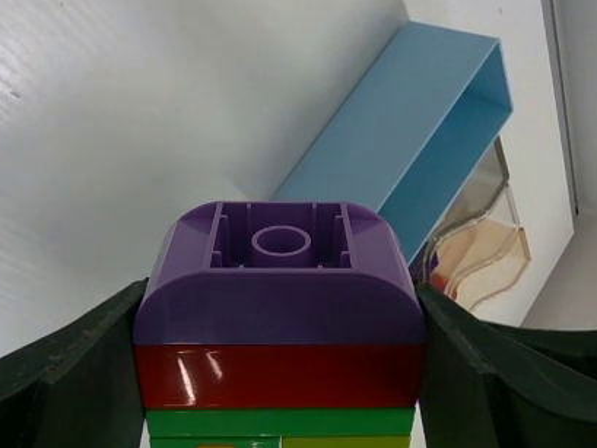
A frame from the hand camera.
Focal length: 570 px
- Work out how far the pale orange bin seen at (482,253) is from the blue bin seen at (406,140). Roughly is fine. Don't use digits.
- nine inches
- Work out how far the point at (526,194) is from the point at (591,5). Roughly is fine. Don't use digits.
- nine inches
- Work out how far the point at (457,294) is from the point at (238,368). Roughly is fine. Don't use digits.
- twenty inches
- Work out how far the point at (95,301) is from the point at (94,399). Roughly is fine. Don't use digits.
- eight inches
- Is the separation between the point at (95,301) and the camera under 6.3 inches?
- no
